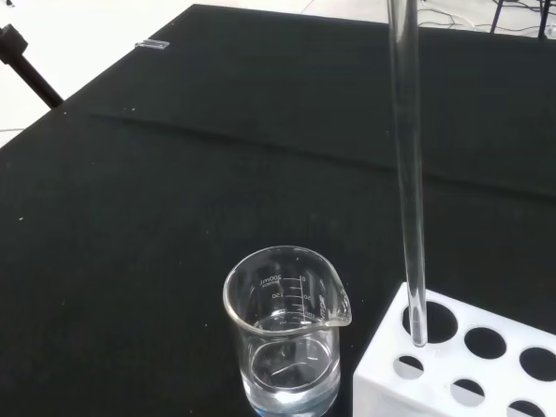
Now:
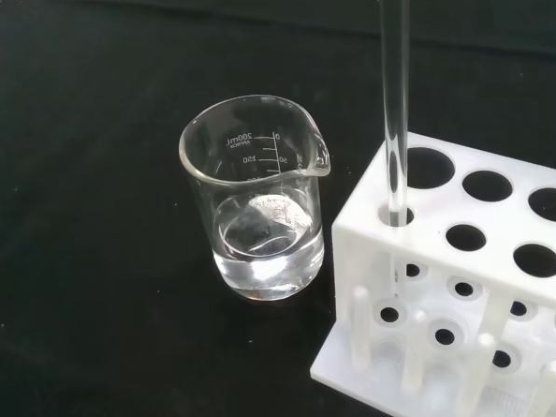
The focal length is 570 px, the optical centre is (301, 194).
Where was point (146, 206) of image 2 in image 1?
[178, 325]
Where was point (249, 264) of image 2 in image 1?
[275, 395]
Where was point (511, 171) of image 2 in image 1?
[505, 329]
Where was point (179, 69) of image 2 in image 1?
[209, 191]
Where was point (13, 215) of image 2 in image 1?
[58, 329]
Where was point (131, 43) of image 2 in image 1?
[167, 163]
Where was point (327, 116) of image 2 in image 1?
[341, 244]
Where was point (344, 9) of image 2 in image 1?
[357, 140]
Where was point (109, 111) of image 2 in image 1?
[147, 230]
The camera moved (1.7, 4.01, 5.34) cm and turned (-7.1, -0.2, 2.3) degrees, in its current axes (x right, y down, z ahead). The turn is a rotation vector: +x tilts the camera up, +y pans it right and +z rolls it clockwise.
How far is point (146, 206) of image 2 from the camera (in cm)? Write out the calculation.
In image 1: (178, 325)
Lens distortion: small
With the camera's turn undone = (178, 325) rotated by (7.1, 0.2, -2.3) degrees = (186, 257)
Parallax in y = 257 − 206 = 51 px
Pixels from centre = 257 − 194 = 63 px
Depth = (focal length × move down − pixels from centre × move ahead) ÷ parallax = (570 × 4.01 − 63 × 5.34) ÷ 51 = (2285.7 − 336.42) ÷ 51 = 1949.28 ÷ 51 = 38.2 cm
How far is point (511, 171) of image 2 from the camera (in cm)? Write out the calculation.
In image 1: (505, 329)
Lens distortion: small
With the camera's turn undone = (505, 329) rotated by (7.1, 0.2, -2.3) degrees = (507, 248)
Parallax in y = 248 − 171 = 77 px
Pixels from centre = 248 − 194 = 54 px
Depth = (focal length × move down − pixels from centre × move ahead) ÷ parallax = (570 × 4.01 − 54 × 5.34) ÷ 77 = (2285.7 − 288.36) ÷ 77 = 1997.34 ÷ 77 = 25.9 cm
